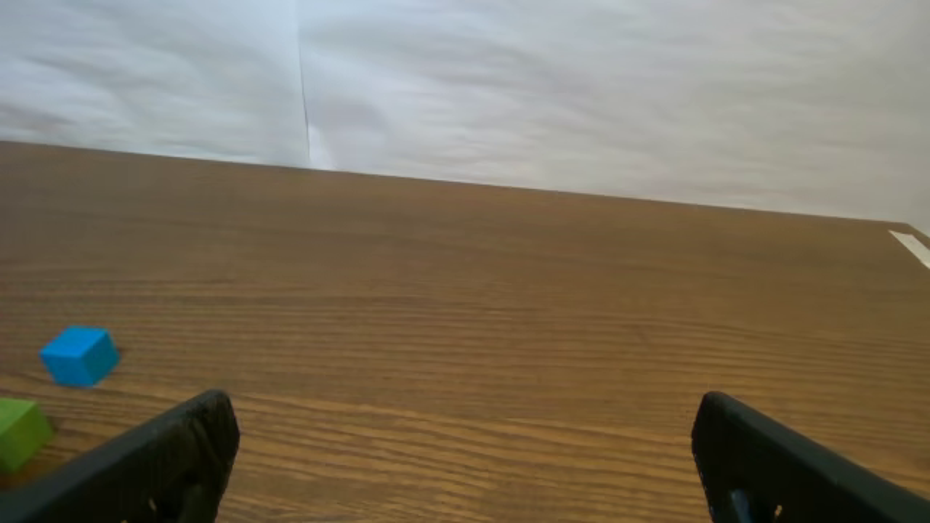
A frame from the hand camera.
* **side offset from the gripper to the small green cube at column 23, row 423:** Left: 0.24 metres.
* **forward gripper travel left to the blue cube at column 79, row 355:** 0.16 metres.
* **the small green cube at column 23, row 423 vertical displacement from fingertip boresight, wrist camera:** Down: 0.12 metres.
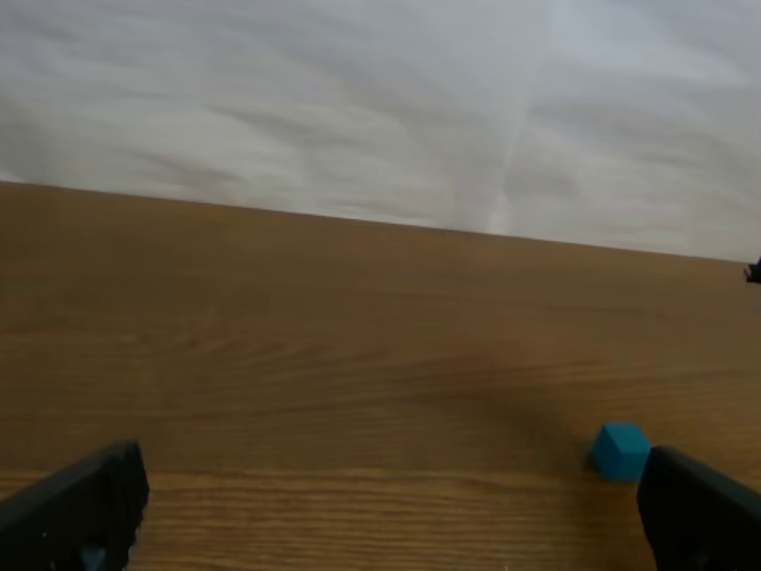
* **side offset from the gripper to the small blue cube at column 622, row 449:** Right: 0.14 metres.
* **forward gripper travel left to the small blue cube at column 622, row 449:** 0.19 metres.
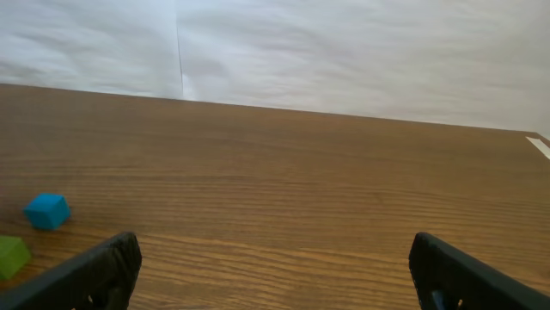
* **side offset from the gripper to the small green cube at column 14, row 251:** Left: 0.24 metres.
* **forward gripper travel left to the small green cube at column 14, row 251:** 0.11 metres.
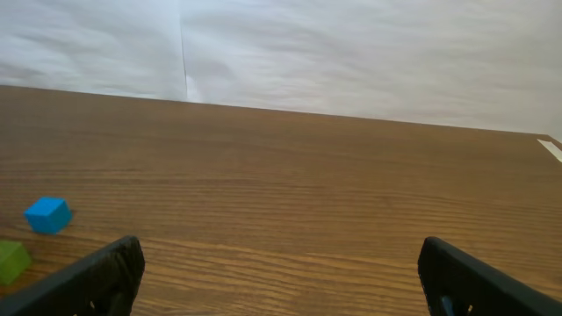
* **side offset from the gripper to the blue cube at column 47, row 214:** Left: 0.24 metres.
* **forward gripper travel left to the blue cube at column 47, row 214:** 0.16 metres.
